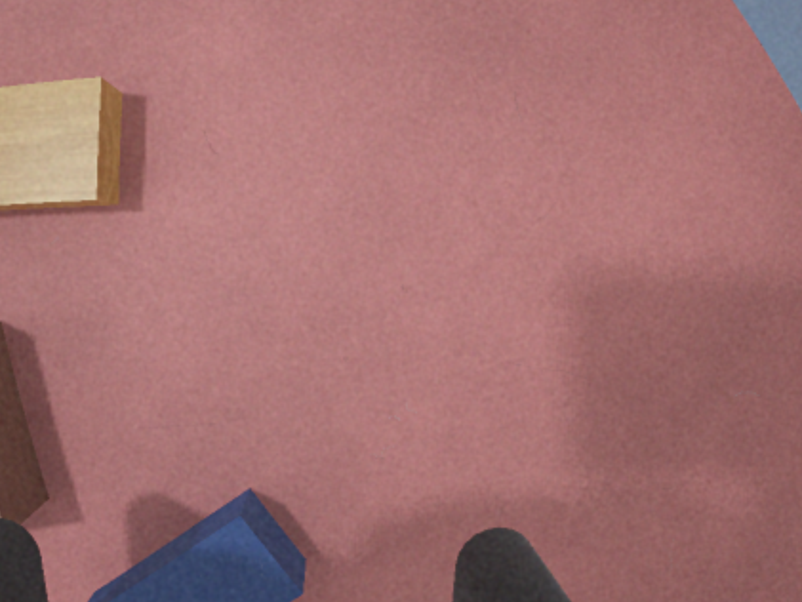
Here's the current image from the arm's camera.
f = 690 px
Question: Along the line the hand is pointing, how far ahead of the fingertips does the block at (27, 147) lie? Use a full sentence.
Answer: Moving straight along its axis, the tool tip reaches the level of the block at (27, 147) after 2.7 centimetres.

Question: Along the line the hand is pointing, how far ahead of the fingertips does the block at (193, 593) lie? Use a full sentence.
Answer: Moving straight along its axis, the tool tip reaches the level of the block at (193, 593) after 2.2 centimetres.

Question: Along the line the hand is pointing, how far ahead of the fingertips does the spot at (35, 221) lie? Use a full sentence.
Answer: Moving straight along its axis, the tool tip reaches the level of the spot at (35, 221) after 4.0 centimetres.

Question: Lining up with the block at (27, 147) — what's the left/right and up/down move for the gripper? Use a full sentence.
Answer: For a straight-on approach to the block at (27, 147), shift the end effector 4.2 centimetres left and 7.3 centimetres up.

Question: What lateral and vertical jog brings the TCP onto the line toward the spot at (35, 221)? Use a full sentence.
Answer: You point straight at the spot at (35, 221) after moving 4.6 centimetres left and 6.0 centimetres up.

